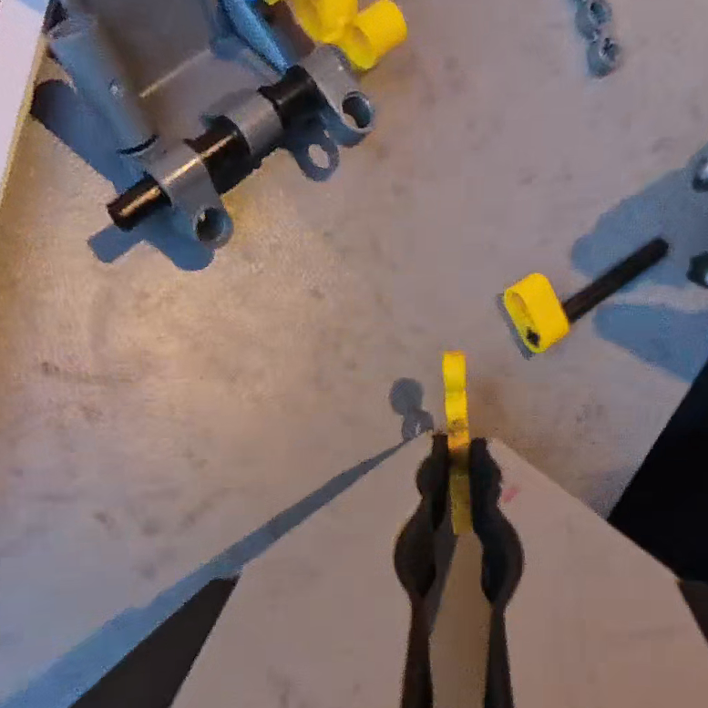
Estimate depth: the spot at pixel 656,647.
It's roughly 7.5 cm from the lens.
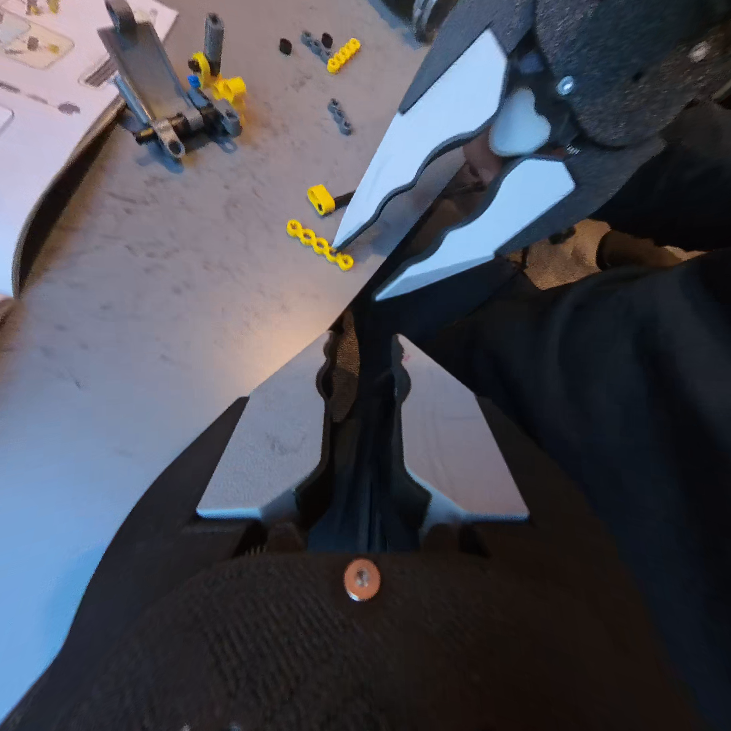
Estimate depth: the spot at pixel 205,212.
It's roughly 14.9 cm from the lens.
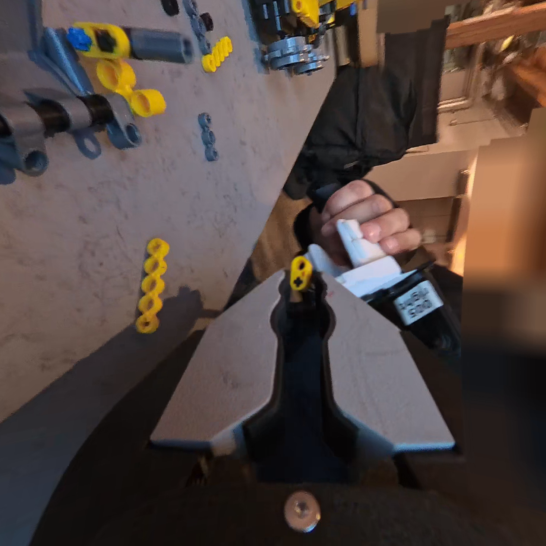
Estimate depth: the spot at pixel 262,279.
It's roughly 183.8 cm from the lens.
